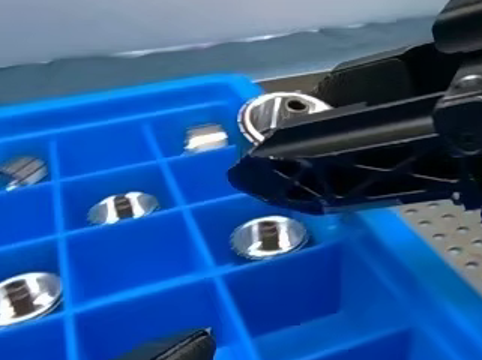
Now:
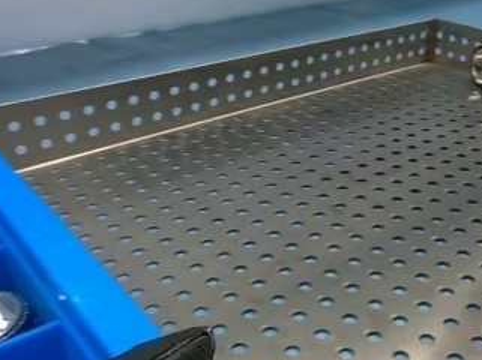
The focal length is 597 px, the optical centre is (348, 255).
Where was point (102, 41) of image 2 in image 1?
[332, 30]
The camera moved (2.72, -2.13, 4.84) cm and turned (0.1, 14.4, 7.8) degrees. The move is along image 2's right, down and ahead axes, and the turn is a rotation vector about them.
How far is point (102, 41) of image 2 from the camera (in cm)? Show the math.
Same point in image 1: (332, 30)
Lens distortion: small
Corrected for the turn = (332, 30) rotated by (-0.1, -14.4, -7.8) degrees = (146, 36)
Disparity in x = 146 - 102 = 44 px
Pixels from centre = 146 - 348 = -202 px
Depth = (focal length · move right - pixels from centre · move ahead) / disparity = (597 · 2.72 - (-202) · 4.84) / 44 = (1623.84 - (-977.68)) / 44 = 2601.52 / 44 = 59.1 cm
